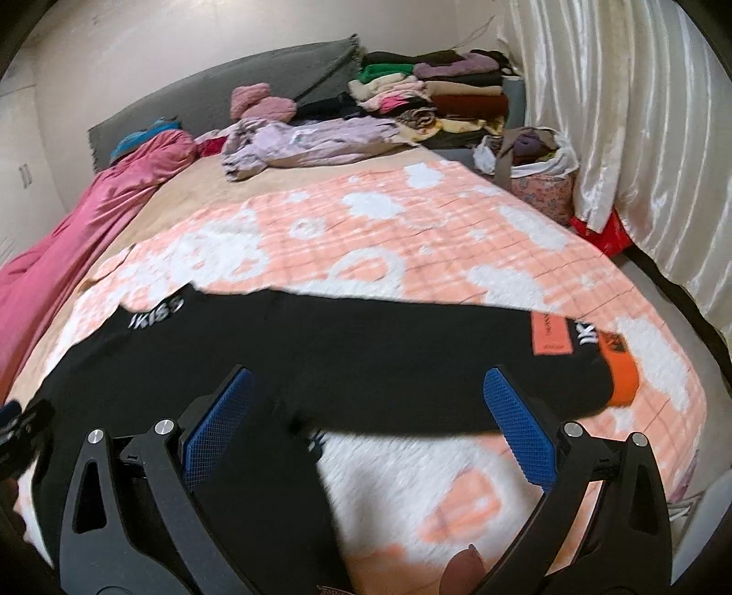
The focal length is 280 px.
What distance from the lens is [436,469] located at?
16.4cm

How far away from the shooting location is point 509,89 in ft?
4.054

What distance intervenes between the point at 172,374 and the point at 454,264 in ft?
1.139

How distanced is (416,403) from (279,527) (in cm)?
13.7

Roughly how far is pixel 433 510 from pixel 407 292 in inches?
8.60

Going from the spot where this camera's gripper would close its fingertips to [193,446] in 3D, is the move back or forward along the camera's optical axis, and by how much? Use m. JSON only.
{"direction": "back", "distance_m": 0.070}

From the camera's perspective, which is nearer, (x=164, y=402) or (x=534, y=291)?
(x=164, y=402)

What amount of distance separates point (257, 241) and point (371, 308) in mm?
253

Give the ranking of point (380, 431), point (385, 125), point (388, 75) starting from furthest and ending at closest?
point (388, 75) > point (385, 125) > point (380, 431)

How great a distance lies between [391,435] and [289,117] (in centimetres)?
167.2

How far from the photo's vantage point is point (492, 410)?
0.100m

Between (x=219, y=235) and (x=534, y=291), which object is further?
(x=219, y=235)

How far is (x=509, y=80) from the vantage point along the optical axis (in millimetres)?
1218

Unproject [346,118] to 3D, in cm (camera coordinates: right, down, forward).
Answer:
(-10.8, -97.6, 138.3)

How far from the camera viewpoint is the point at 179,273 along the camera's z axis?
39.4 cm

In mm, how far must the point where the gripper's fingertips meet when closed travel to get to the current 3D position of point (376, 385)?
91

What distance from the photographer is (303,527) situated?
0.134 metres

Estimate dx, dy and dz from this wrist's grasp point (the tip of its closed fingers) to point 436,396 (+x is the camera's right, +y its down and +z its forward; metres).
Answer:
(0.052, 0.043, 0.070)

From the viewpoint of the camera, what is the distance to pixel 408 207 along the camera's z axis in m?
0.465

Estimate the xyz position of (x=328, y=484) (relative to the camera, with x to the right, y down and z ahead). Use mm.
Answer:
(-26, 135, 163)

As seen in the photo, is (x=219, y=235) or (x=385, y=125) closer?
(x=219, y=235)

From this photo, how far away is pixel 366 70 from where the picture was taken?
1306 millimetres

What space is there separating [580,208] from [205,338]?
151.1cm

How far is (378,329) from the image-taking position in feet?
0.855

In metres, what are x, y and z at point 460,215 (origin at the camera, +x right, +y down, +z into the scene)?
(0.155, -0.123, 0.430)

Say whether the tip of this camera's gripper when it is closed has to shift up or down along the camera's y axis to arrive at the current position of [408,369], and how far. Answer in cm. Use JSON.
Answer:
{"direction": "down", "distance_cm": 2.7}

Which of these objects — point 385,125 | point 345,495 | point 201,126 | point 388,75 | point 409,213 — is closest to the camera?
point 345,495
